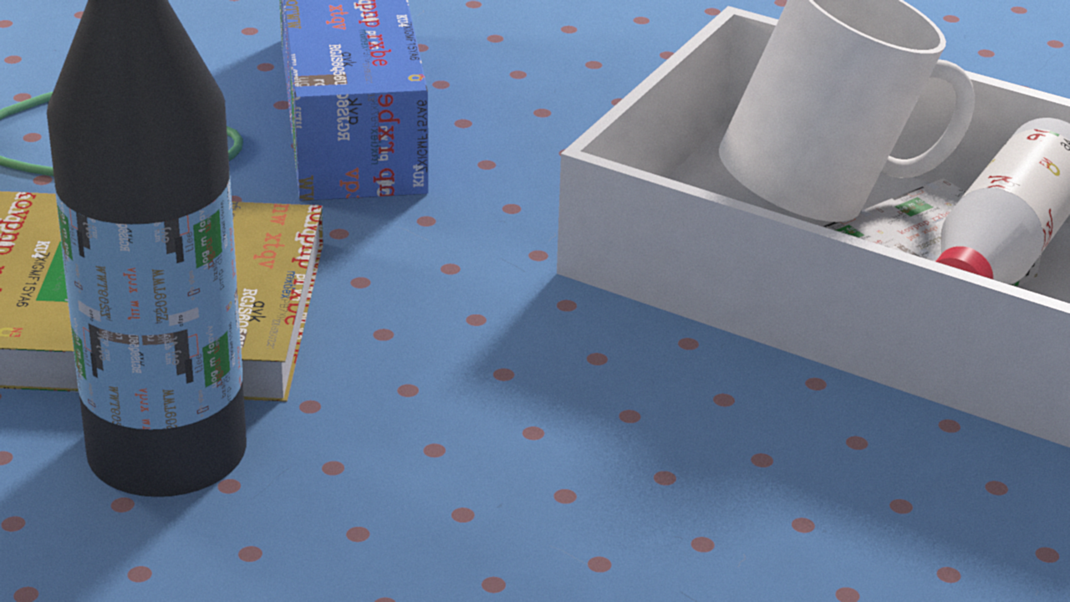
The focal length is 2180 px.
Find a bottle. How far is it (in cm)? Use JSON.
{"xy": [1012, 205], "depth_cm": 110.2}
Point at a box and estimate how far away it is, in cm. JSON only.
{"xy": [355, 98], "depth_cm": 119.7}
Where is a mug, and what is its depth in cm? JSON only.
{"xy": [839, 104], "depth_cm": 112.0}
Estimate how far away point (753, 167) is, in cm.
115.1
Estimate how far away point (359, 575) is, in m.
0.972
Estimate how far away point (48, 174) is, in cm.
124.3
